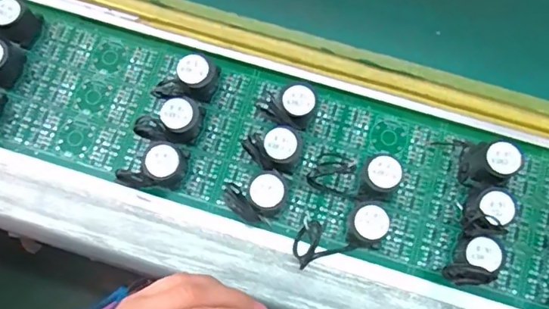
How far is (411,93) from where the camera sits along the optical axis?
35.8 cm

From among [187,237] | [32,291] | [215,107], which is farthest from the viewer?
[32,291]

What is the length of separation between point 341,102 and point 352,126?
0.71 inches

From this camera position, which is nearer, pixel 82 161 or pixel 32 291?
pixel 82 161

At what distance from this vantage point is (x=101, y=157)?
35.4cm

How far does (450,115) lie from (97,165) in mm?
242

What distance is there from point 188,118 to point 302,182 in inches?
3.38

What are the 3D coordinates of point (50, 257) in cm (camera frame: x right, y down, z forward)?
(-42.0, 19.3, 97.9)

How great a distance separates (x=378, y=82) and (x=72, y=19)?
225 mm

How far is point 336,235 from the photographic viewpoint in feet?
1.112

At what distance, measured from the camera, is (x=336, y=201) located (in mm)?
345

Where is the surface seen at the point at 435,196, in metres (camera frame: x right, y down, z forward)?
(0.107, 0.028, 0.346)

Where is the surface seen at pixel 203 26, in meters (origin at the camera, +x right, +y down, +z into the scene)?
(-0.050, -0.090, 0.368)

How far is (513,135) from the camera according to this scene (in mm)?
350

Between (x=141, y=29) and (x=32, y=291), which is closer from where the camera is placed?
(x=141, y=29)

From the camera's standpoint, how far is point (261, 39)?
0.363m

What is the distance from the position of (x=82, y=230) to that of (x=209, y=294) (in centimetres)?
10.1

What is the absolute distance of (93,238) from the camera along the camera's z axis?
32.8cm

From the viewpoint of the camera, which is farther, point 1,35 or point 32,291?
point 32,291

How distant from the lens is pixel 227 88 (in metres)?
0.365

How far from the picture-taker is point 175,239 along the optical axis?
0.327 m

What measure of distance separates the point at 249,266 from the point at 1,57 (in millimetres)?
216

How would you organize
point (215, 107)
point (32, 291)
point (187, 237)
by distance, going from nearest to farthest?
point (187, 237)
point (215, 107)
point (32, 291)
